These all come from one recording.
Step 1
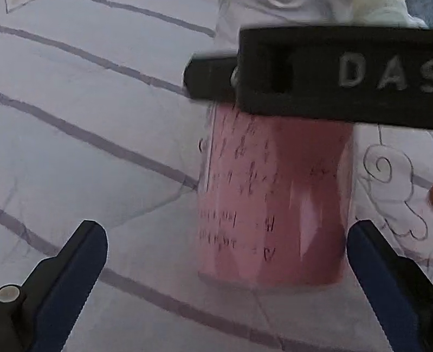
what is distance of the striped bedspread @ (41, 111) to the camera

189 millimetres

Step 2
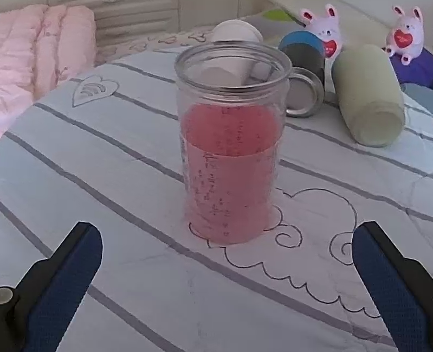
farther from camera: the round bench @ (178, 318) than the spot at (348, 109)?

No

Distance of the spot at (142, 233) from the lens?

250 millimetres

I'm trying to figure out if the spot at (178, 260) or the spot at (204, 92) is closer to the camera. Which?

The spot at (204, 92)

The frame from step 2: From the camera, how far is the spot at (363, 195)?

276 millimetres

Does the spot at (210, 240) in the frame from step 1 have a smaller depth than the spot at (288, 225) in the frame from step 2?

Yes

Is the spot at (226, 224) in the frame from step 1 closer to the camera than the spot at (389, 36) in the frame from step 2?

Yes

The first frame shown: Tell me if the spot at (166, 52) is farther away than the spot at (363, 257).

Yes

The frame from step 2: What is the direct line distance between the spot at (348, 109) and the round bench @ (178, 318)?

253 millimetres

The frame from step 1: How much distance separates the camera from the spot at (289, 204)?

109 millimetres

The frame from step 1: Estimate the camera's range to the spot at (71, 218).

163 millimetres

